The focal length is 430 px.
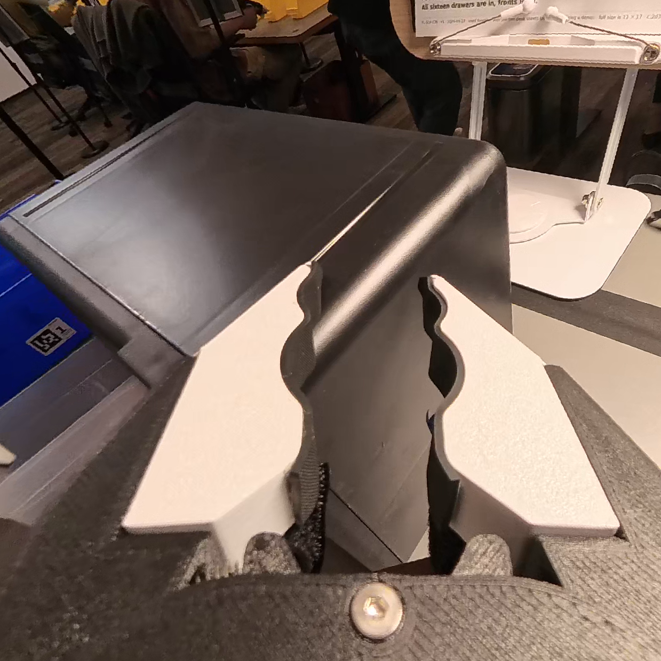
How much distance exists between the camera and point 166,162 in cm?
26.6

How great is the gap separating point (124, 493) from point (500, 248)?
0.184m

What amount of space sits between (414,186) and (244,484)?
141mm

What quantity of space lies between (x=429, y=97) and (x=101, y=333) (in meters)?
1.691

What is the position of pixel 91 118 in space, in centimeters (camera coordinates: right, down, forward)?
(-237.7, -215.8, 459.2)

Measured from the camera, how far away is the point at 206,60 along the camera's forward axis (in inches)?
84.02

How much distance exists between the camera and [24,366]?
0.525 m

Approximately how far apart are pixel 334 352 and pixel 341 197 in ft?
0.255

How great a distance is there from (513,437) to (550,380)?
0.78 inches

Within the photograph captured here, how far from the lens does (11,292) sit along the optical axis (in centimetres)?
47.8

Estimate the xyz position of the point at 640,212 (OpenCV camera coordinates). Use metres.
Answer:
(0.307, -0.116, 0.387)

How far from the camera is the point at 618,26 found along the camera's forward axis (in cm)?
29.0

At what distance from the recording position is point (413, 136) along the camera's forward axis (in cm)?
19.9

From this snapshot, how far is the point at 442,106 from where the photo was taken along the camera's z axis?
1576 millimetres

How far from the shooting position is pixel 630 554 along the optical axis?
0.057 metres

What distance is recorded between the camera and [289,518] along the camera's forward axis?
7.5 cm

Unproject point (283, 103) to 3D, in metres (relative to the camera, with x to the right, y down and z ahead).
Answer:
(-0.259, -1.340, 2.540)
